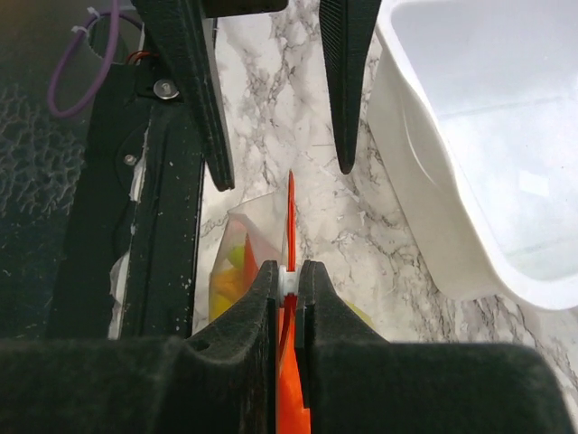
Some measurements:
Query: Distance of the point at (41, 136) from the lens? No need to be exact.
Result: Its depth is about 44 centimetres.
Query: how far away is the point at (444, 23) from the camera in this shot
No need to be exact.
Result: I'd say 40 centimetres.
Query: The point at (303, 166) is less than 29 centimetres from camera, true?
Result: No
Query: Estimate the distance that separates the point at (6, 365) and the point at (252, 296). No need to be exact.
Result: Just about 7 centimetres.
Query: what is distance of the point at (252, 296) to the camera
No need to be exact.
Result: Its depth is about 11 centimetres.
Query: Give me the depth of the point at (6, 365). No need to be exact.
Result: It's about 3 centimetres away.
